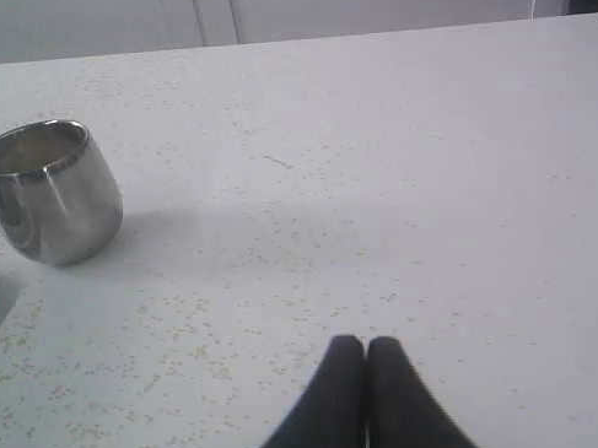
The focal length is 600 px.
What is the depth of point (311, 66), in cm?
63.9
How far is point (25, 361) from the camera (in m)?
0.348
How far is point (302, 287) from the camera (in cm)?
38.5
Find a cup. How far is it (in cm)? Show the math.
Pixel: (50, 193)
Edge pixels: (22, 127), (84, 261)
Apparent size = √((84 - 22)² + (261 - 127)²) = 148 px
Physical size ≈ 9.8 cm
Depth = focal length · physical size / apparent size = 600 · 9.8 / 148 = 39.7 cm
